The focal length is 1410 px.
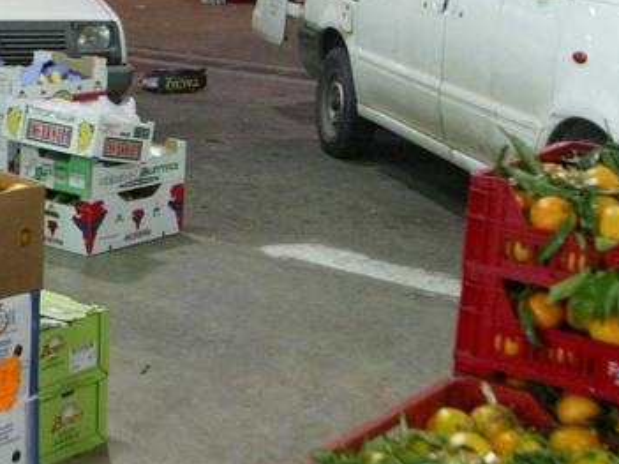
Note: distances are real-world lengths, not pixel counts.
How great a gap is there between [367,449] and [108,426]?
99.1 inches

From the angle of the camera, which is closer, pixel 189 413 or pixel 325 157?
pixel 189 413

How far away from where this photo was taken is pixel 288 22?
10.4m

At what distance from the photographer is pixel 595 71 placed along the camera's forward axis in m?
6.72

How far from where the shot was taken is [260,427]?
5.23 meters

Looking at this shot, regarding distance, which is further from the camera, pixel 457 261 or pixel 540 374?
pixel 457 261

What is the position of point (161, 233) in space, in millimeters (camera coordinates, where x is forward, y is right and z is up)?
(7627, -803, -10)

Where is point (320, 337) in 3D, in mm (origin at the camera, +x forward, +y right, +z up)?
(6223, 35, -459)

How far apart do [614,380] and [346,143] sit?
6683 mm

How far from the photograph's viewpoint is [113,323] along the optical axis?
6230mm

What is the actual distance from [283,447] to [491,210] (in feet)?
7.05

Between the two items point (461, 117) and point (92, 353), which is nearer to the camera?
point (92, 353)

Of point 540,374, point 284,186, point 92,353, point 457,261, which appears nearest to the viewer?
point 540,374

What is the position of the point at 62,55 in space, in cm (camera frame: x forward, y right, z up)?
(849, -150, 107)

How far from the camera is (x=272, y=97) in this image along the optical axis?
1236 cm

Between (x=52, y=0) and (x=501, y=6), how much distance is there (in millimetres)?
3318

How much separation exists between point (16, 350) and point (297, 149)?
239 inches

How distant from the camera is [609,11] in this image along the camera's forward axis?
6732 millimetres

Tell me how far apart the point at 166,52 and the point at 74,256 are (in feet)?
26.1

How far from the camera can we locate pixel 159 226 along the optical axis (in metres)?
7.60

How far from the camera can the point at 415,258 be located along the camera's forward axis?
751 centimetres

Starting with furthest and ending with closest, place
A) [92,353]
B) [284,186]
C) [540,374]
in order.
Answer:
[284,186], [92,353], [540,374]

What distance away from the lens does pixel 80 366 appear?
4.73m
